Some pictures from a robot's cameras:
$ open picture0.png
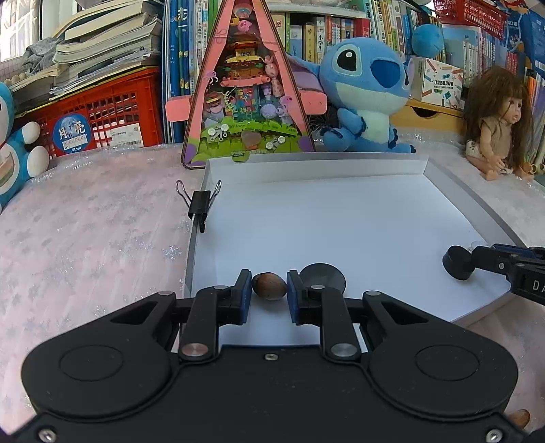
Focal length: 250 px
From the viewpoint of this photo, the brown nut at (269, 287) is 15.2 centimetres away.
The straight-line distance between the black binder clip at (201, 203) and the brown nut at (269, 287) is 9.0 centimetres.
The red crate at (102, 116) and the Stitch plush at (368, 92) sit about 42.8 centimetres from each other.
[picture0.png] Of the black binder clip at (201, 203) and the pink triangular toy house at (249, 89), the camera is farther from the pink triangular toy house.
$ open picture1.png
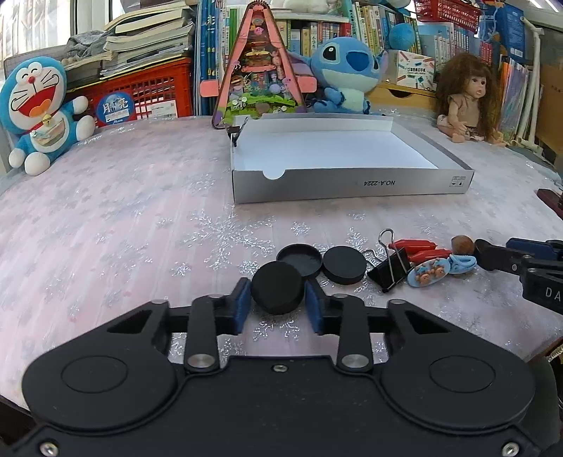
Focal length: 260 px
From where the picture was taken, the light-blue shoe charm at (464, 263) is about 17.3 centimetres away.
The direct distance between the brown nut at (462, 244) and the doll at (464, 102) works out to 52.0 centimetres.
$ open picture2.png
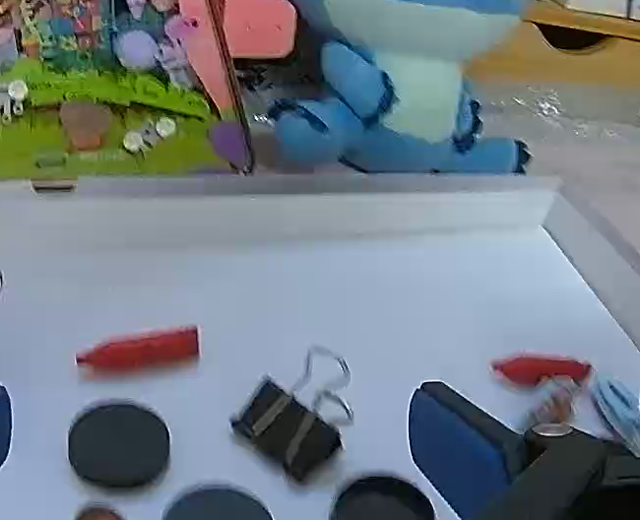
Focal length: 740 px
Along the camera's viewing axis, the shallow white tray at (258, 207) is 33.5 centimetres out.
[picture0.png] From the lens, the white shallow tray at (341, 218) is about 24.2 centimetres away.
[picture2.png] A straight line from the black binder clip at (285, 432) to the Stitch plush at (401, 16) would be 22.1 centimetres long.
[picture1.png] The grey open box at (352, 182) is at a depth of 25.3 centimetres.
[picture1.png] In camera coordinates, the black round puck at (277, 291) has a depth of 14.5 centimetres.
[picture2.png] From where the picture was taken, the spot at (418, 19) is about 36.0 centimetres away.
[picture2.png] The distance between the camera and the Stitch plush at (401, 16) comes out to 35.8 centimetres.
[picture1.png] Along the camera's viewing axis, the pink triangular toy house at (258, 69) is 42.9 centimetres out.
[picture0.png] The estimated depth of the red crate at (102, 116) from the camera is 34.8 centimetres.
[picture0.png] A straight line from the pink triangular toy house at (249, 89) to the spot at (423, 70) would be 36.3 centimetres long.
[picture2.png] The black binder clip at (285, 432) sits 24.2 centimetres from the camera.
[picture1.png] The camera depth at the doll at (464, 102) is 48.1 centimetres.
